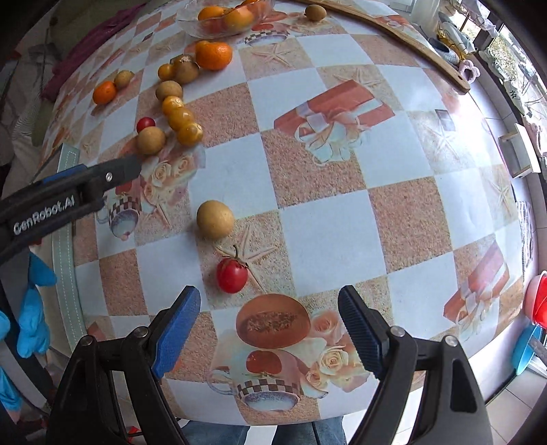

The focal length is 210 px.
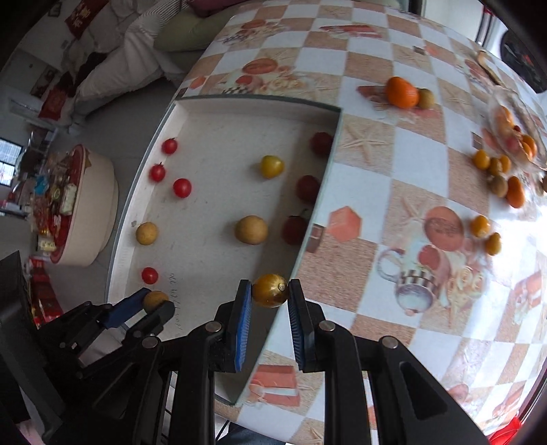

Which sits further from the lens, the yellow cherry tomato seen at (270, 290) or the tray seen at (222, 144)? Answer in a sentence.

The tray is further.

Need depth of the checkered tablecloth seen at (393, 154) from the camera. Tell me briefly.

Depth: 171 mm.

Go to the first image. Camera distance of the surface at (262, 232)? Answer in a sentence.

The surface at (262, 232) sits about 148 mm away.

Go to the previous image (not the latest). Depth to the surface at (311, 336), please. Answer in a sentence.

The depth is 135 mm.

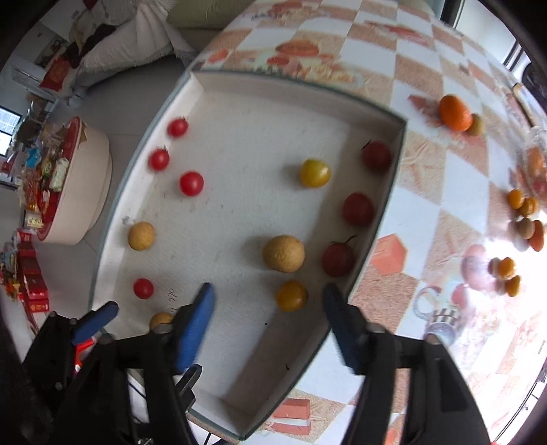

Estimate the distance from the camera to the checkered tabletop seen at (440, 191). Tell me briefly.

Close to 135 mm.

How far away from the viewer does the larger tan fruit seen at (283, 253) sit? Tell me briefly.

About 132 mm from the camera.

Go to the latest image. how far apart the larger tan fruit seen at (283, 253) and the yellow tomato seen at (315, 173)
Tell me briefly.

About 59 mm apart.

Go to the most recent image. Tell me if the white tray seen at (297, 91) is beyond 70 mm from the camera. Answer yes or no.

yes

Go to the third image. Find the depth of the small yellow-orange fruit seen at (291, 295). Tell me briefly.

Depth: 141 mm.

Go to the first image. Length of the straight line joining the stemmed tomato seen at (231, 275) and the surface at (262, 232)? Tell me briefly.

37 mm or so.

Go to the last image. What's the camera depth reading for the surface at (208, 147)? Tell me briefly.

180 mm, roughly.

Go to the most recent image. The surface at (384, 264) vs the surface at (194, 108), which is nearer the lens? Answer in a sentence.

The nearer one is the surface at (384, 264).

